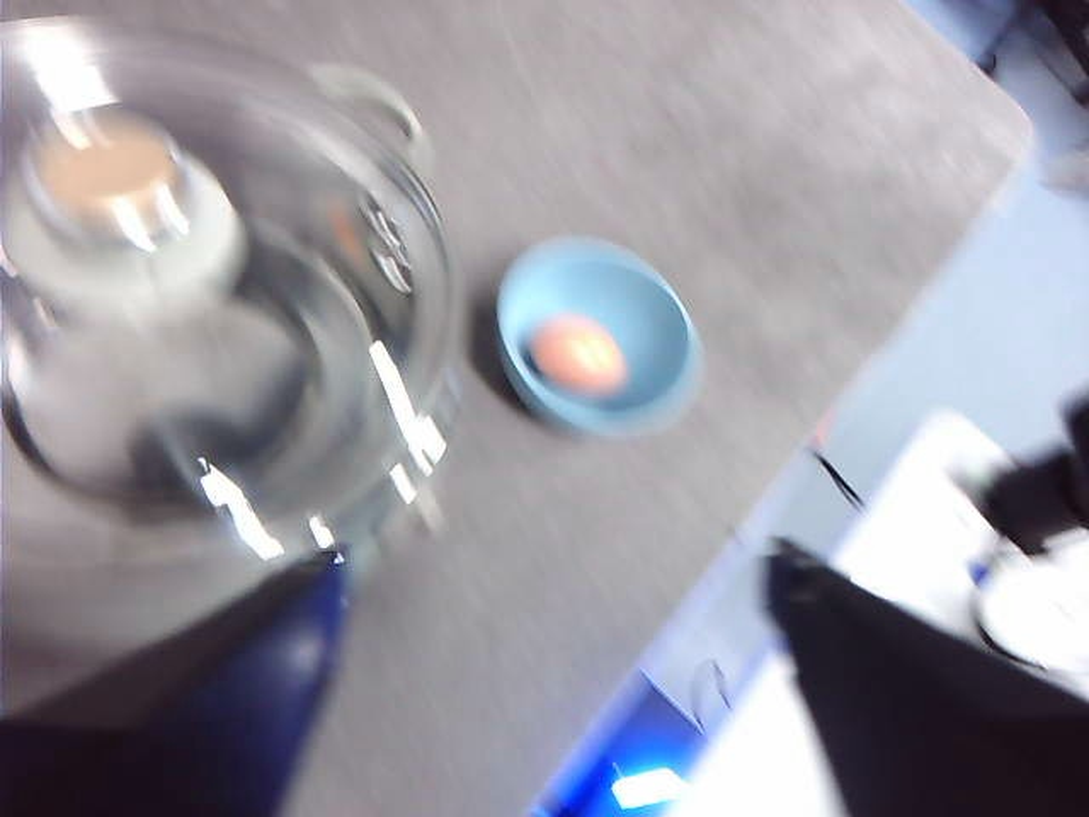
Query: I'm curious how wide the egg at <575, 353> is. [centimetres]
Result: 5.9 centimetres
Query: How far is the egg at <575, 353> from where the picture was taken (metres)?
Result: 0.448 metres
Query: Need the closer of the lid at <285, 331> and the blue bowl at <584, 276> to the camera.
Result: The lid
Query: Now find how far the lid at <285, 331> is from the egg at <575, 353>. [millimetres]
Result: 160 millimetres
